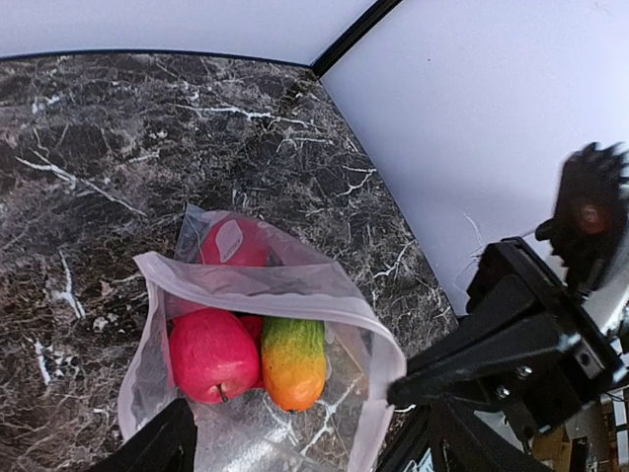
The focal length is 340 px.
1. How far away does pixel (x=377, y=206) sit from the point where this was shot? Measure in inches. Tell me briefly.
Relative to the camera, pixel (x=377, y=206) sits at a depth of 26 in.
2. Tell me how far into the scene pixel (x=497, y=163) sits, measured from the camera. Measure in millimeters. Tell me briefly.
From the lens, pixel (x=497, y=163) is about 626 mm away.
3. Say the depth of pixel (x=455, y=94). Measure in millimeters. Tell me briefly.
The depth of pixel (x=455, y=94) is 641 mm.
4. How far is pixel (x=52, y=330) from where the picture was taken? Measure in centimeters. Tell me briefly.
Relative to the camera, pixel (x=52, y=330) sits at a depth of 23 cm.
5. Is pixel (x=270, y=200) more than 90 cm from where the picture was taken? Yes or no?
No
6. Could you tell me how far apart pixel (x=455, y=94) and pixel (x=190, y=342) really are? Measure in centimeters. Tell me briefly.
The distance of pixel (x=455, y=94) from pixel (x=190, y=342) is about 69 cm.
